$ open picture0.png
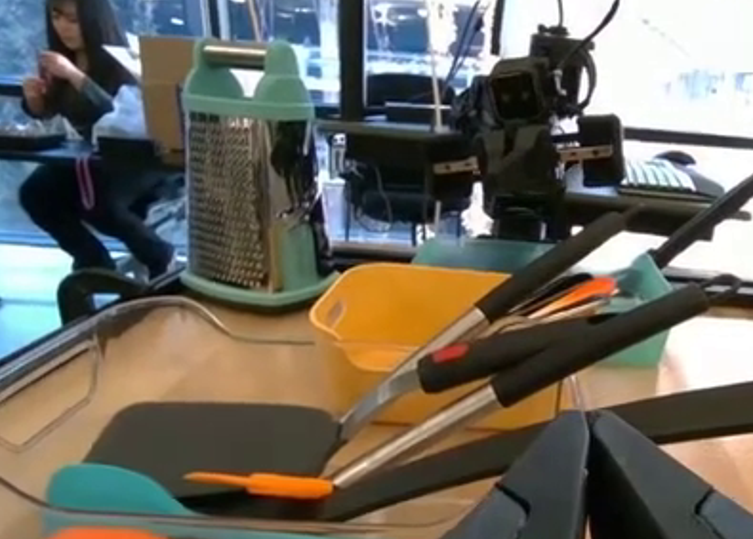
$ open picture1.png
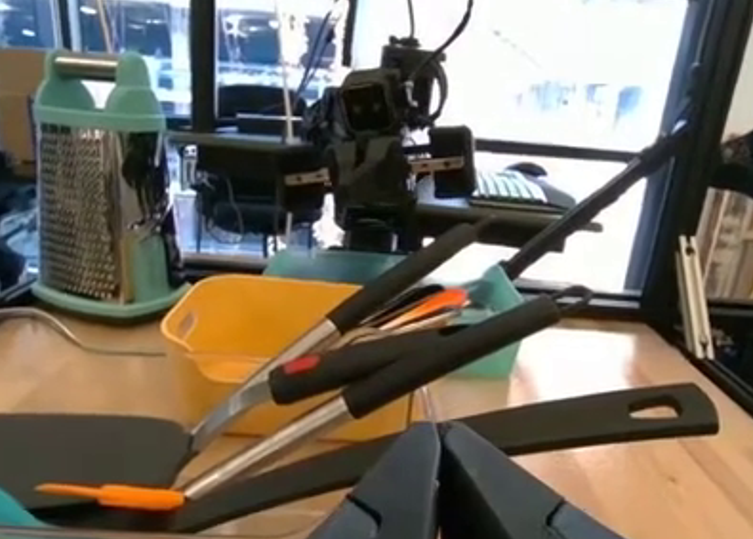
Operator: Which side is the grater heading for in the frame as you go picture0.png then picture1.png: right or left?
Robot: left
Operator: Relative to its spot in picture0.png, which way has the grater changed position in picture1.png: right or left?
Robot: left
